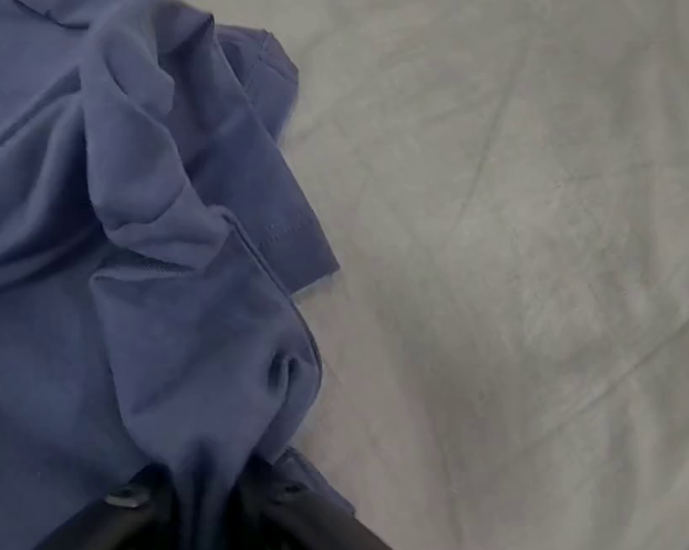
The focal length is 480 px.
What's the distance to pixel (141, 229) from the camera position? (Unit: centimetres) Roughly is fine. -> About 12 centimetres.
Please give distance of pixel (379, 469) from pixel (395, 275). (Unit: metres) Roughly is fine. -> The distance is about 0.06 metres.
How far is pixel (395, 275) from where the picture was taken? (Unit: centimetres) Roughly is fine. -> Depth: 15 centimetres.
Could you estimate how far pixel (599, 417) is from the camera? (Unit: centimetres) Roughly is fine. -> I'd say 14 centimetres.
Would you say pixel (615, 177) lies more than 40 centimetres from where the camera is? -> No
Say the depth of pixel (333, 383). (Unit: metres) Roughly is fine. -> I'd say 0.14 metres.
